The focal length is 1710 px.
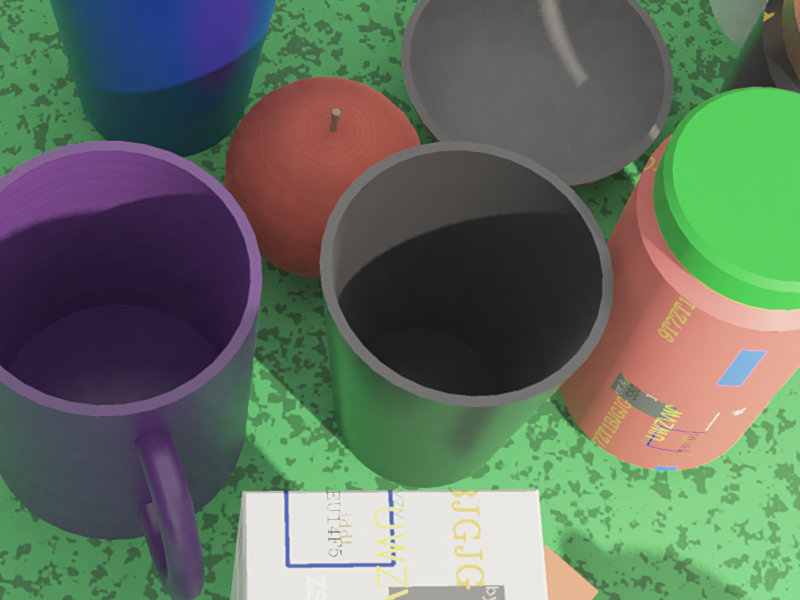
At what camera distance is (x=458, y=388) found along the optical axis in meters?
0.554

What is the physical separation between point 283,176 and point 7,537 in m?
0.138

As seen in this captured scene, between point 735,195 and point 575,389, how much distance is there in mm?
115

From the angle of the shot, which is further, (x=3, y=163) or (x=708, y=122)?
(x=3, y=163)

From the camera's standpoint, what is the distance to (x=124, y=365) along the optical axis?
1.784ft

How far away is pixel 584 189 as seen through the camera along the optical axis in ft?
1.960

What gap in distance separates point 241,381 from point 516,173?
0.098 m

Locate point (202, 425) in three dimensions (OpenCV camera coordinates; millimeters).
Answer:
(-54, 34, 465)

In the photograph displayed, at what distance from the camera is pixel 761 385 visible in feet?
1.609

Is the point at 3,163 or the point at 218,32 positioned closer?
the point at 218,32

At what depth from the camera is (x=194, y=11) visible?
48.9cm

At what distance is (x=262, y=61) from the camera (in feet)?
1.982

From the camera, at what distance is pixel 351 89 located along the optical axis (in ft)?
1.765

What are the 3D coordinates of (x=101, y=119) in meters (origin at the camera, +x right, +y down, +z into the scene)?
(-0.099, -0.060, 0.569)

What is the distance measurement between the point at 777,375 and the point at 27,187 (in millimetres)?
216

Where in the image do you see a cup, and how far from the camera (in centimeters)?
[455,305], 54.8 centimeters

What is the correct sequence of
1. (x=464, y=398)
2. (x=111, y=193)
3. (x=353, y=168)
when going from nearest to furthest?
(x=464, y=398) → (x=111, y=193) → (x=353, y=168)

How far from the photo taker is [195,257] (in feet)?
1.664
